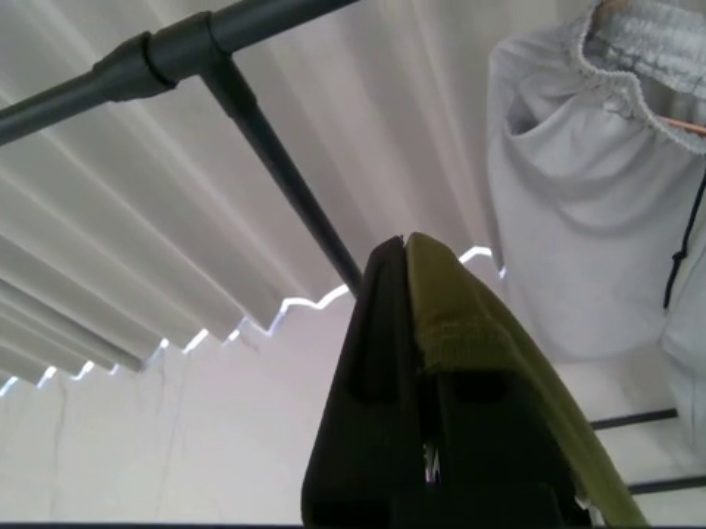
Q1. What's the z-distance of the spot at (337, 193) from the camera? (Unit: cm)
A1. 120 cm

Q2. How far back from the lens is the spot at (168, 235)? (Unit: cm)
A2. 129 cm

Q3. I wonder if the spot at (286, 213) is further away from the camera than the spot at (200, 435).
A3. No

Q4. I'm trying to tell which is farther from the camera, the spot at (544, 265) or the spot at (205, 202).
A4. The spot at (205, 202)

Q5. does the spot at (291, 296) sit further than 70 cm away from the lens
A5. Yes

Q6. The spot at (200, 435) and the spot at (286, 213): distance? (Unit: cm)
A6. 76 cm

